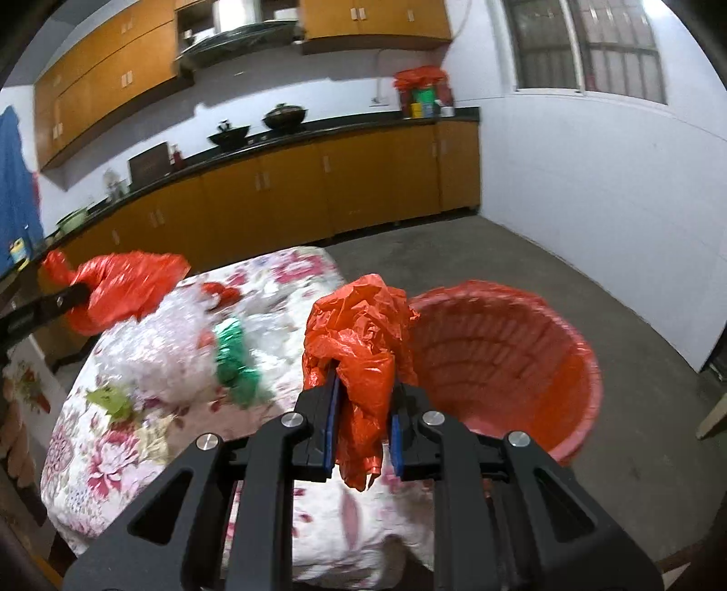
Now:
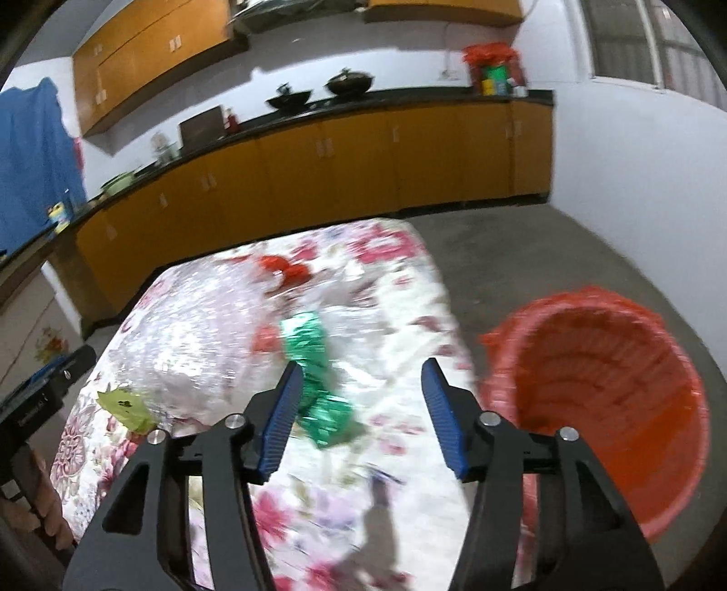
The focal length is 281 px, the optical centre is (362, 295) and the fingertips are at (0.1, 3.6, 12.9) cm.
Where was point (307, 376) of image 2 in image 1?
[230, 358]
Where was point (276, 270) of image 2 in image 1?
[214, 293]
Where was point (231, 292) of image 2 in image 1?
[182, 308]
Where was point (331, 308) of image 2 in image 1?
[251, 316]
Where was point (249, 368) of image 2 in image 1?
[194, 357]
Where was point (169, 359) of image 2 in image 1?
[141, 353]
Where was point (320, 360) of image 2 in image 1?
[239, 347]
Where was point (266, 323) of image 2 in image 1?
[207, 329]
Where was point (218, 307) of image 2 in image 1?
[173, 318]
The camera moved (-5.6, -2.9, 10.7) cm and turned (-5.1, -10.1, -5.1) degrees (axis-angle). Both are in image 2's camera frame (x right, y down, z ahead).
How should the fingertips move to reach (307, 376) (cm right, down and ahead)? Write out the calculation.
Same point in image 1: (230, 358)
Lens distortion: too large to triangulate
Estimated depth ≈ 20.5 cm
Right of the camera ≈ -4.2 cm
Down from the camera ≈ 6.2 cm
From the fingertips = (right, down, depth) - fingertips = (-4.2, 6.2, 20.5) - (0.1, 3.6, 12.9) = (-4.3, 2.6, 7.6) cm
If I closed now, would that point be between the fingertips? no
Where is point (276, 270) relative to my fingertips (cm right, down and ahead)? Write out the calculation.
Same point in image 1: (214, 293)
Lens distortion: too large to triangulate
Estimated depth ≈ 35.5 cm
Right of the camera ≈ -11.3 cm
Down from the camera ≈ -3.2 cm
From the fingertips = (right, down, depth) - fingertips = (-11.3, -3.2, 35.5) - (0.1, 3.6, 12.9) = (-11.4, -6.8, 22.6) cm
If I closed now, would that point be between the fingertips? no
